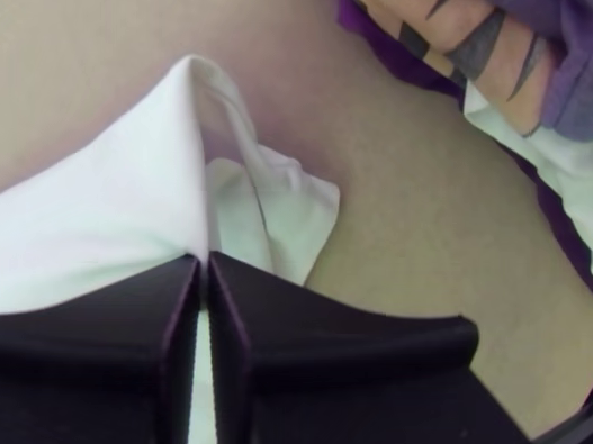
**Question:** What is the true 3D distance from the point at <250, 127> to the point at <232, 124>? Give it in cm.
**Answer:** 0.9 centimeters

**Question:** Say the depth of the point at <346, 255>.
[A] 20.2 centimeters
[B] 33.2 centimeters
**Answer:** [A] 20.2 centimeters

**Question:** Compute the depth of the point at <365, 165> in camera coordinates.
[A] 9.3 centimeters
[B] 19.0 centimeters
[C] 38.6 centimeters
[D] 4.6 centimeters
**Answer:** [B] 19.0 centimeters

